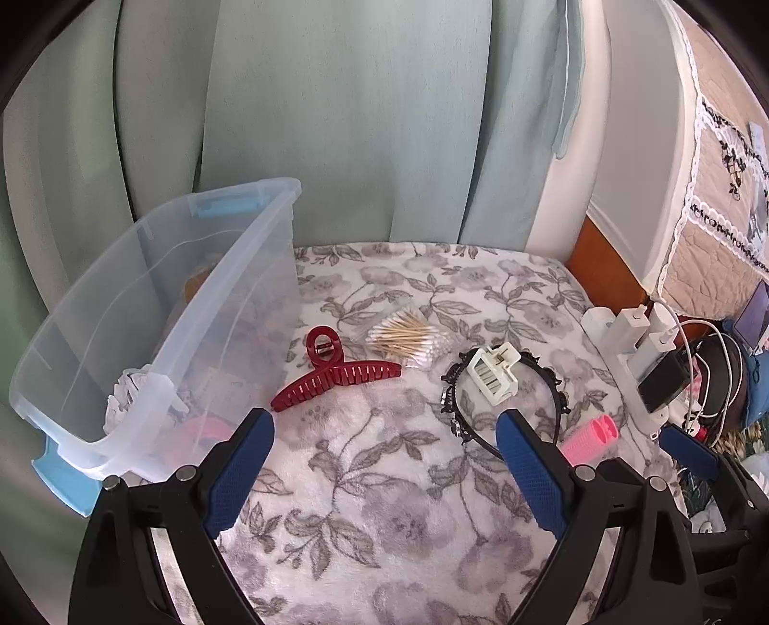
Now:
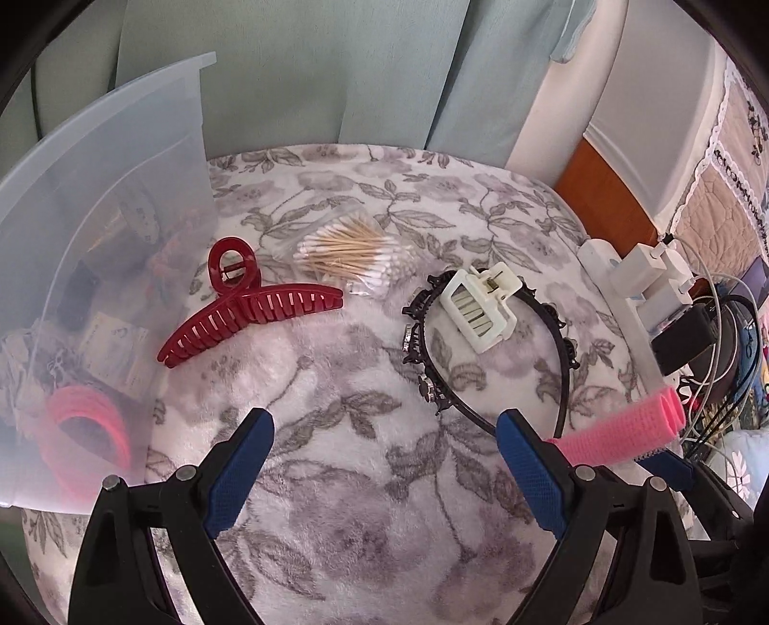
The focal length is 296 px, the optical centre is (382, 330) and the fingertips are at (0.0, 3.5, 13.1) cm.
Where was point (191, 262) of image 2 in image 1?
[283, 337]
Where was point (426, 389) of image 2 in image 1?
[455, 428]
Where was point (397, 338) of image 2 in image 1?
[437, 397]
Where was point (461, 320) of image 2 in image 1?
[481, 384]
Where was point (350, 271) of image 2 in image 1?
[405, 351]
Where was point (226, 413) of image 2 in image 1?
[320, 443]
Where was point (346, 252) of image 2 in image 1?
[402, 338]
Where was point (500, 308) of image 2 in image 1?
[506, 374]
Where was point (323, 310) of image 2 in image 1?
[387, 377]
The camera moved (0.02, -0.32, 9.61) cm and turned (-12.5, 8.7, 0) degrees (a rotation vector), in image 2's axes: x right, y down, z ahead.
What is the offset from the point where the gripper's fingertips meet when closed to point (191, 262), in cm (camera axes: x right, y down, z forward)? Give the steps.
Match in image 1: (283, 337)
Lens distortion: too large to triangulate
Estimated depth: about 19.6 cm
Right of the camera: about -15.3 cm
Down from the camera: about -5.5 cm
Offset = (right, down, depth) - fingertips = (-15.3, -5.5, 19.6) - (0.0, 3.5, 13.1) = (-15.3, -9.0, 6.5) cm
Between the fingers? no
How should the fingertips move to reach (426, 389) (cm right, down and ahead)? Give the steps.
Match in image 1: (455, 428)
Lens distortion: too large to triangulate
Estimated depth: about 16.8 cm
Right of the camera = (x - centre x) * depth / focal length = (426 - 382) * 16.8 / 296 = 2.5 cm
Down from the camera = (y - centre y) * depth / focal length = (389 - 330) * 16.8 / 296 = 3.3 cm
Offset = (right, down, depth) - fingertips = (2.5, 3.3, 16.8) - (0.0, 3.5, 13.1) = (2.5, -0.2, 3.7) cm
Between the fingers? no
